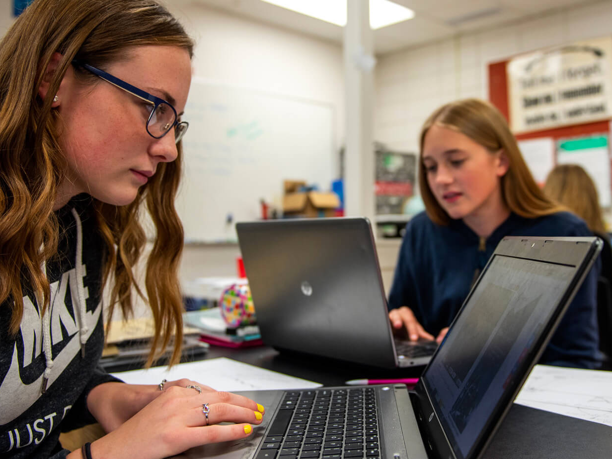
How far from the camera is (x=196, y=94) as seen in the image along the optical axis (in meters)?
4.04

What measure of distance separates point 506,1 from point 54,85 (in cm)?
418

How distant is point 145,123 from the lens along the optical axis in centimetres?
77

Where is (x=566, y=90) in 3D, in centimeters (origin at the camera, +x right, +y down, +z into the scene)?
(200, -107, 428)

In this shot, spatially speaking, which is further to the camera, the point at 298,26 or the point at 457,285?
the point at 298,26

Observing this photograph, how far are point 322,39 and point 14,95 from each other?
466cm

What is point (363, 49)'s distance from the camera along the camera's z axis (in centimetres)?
232

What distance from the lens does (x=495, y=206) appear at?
154cm

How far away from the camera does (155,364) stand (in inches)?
45.4

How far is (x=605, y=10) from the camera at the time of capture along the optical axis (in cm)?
408

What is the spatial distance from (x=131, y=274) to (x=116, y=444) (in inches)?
17.3

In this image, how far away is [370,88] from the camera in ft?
7.75

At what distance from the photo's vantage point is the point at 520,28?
4504 millimetres

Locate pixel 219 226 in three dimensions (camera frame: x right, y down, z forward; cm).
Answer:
(-66, -2, 418)

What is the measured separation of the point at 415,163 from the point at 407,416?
450 centimetres

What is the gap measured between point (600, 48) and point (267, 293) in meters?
3.98

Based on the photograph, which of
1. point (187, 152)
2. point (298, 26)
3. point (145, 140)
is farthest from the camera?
point (298, 26)

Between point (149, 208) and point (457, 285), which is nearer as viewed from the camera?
point (149, 208)

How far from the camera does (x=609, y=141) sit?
160 inches

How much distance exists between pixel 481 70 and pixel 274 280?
4.22 metres

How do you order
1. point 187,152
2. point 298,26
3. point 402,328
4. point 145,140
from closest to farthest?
point 145,140, point 402,328, point 187,152, point 298,26

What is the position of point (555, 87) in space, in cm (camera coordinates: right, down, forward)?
(194, -110, 431)
